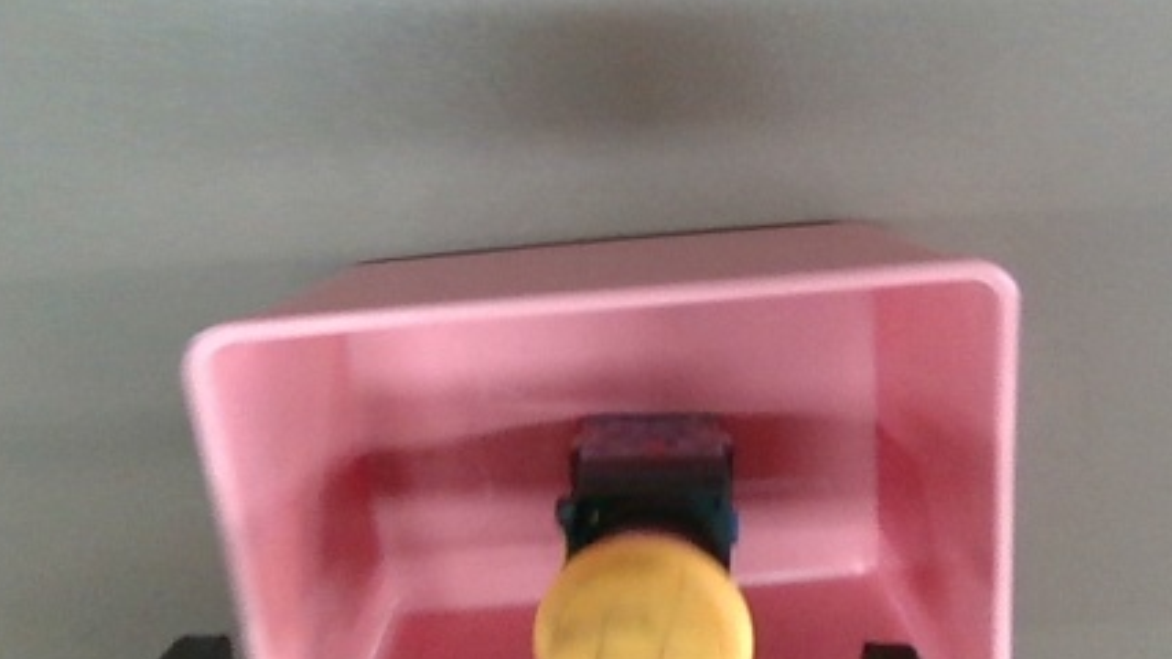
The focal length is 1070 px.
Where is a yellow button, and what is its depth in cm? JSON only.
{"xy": [646, 646], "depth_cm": 18.7}
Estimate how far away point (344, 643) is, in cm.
23.8
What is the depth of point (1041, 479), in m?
0.274
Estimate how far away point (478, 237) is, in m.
0.253
